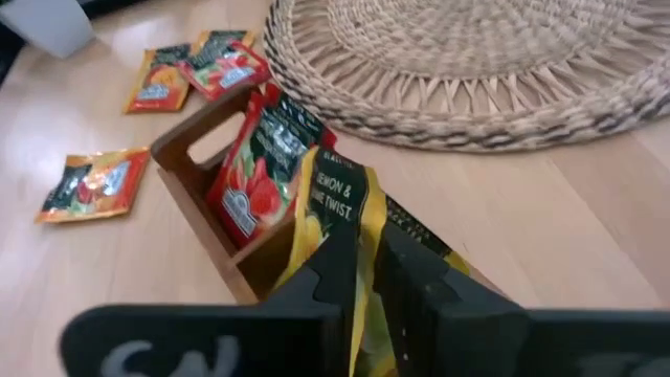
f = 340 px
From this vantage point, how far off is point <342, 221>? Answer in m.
0.110 metres
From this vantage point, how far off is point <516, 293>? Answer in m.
0.165 metres
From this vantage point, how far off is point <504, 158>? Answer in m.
0.207 metres
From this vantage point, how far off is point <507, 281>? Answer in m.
0.169 metres
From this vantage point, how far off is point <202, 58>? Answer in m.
0.332 metres
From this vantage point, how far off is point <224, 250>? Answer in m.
0.159 metres
